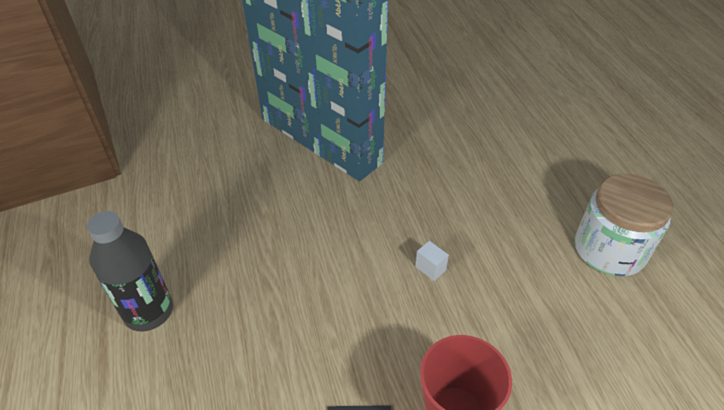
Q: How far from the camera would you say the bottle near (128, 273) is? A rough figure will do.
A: 58 cm
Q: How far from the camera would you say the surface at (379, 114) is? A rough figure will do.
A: 76 cm
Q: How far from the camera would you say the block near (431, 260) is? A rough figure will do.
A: 68 cm
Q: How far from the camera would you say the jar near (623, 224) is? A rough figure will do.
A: 64 cm
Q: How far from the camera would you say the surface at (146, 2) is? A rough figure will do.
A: 115 cm
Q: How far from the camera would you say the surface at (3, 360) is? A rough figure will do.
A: 63 cm
